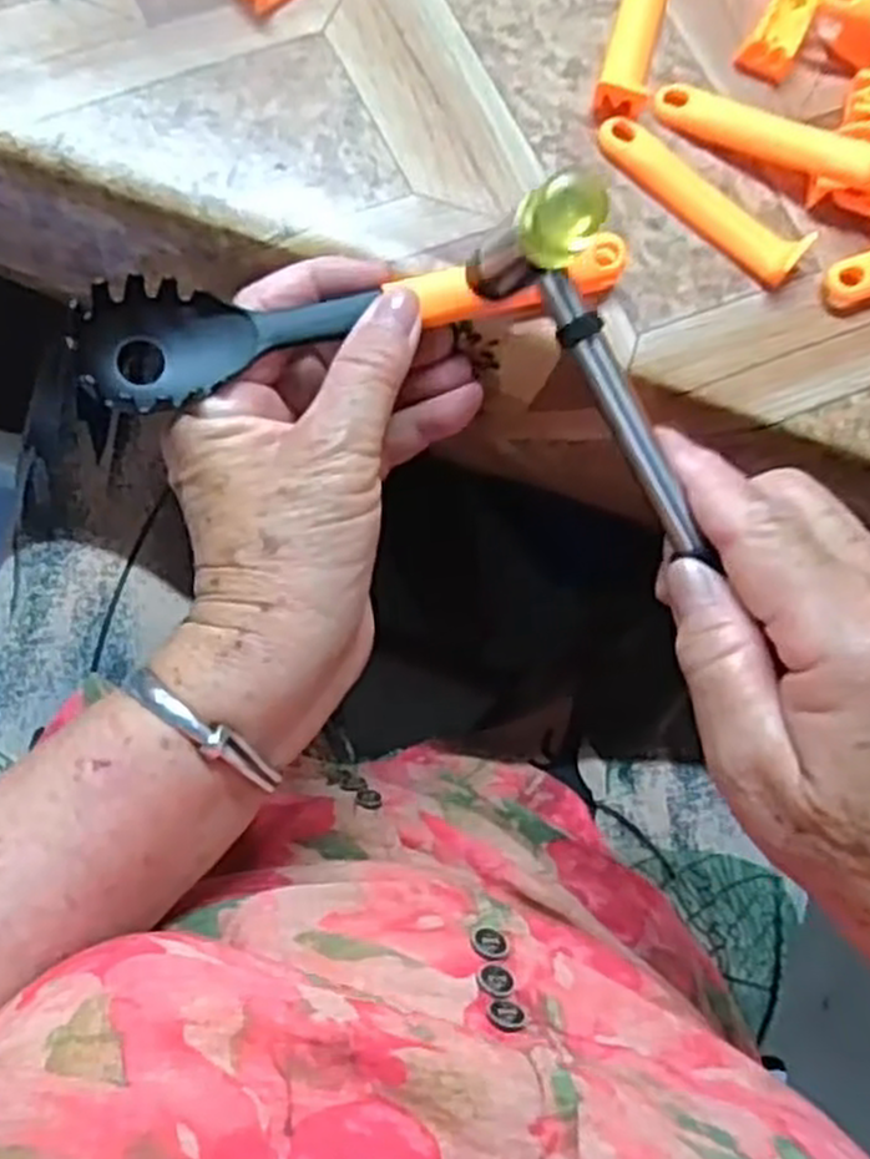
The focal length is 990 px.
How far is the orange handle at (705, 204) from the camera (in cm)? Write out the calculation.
Edges: (596, 134), (799, 266)
Real size parallel to the image plane: about 7.7 cm
Size in the image = sqrt((799 - 596)^2 + (266 - 134)^2) = 242 px
Depth = focal length * real size / size in the image = 990 * 7.7 / 242 = 31.5 cm
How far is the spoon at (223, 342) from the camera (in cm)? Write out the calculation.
Edges: (71, 346), (609, 293)
Real size parallel to the image plane: about 16.2 cm
Size in the image = sqrt((609 - 71)^2 + (346 - 293)^2) = 541 px
Depth = focal length * real size / size in the image = 990 * 16.2 / 541 = 29.6 cm
